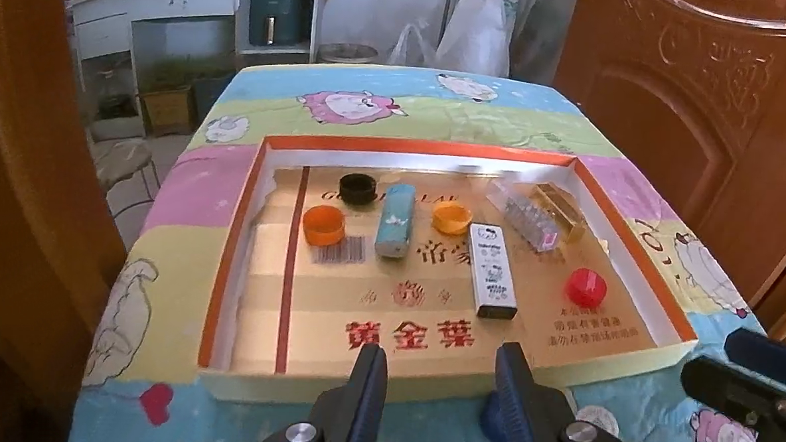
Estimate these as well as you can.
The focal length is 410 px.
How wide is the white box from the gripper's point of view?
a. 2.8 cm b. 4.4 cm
a
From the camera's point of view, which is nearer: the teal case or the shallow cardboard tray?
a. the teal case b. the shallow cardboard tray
b
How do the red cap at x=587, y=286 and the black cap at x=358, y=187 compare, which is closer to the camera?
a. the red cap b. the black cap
a
